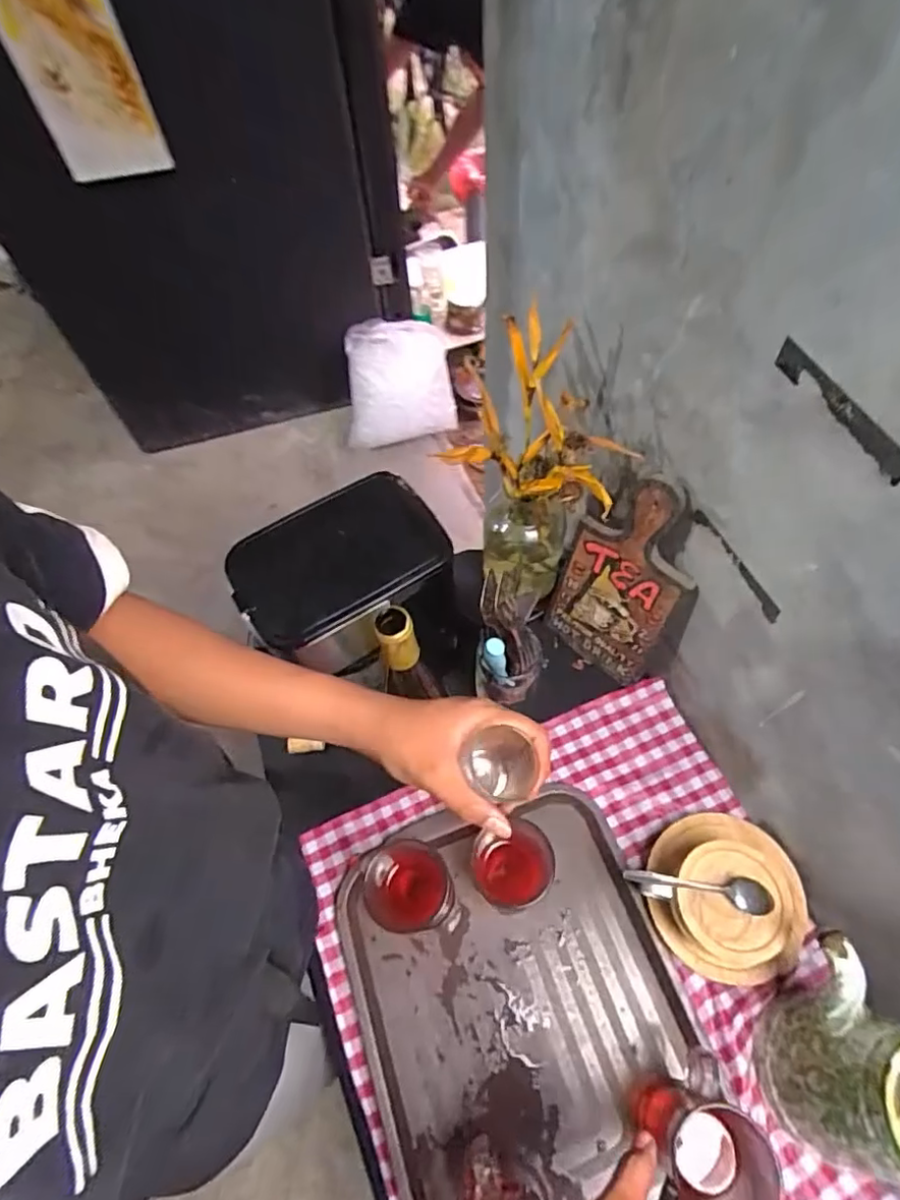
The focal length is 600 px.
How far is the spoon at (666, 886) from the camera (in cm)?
54.8
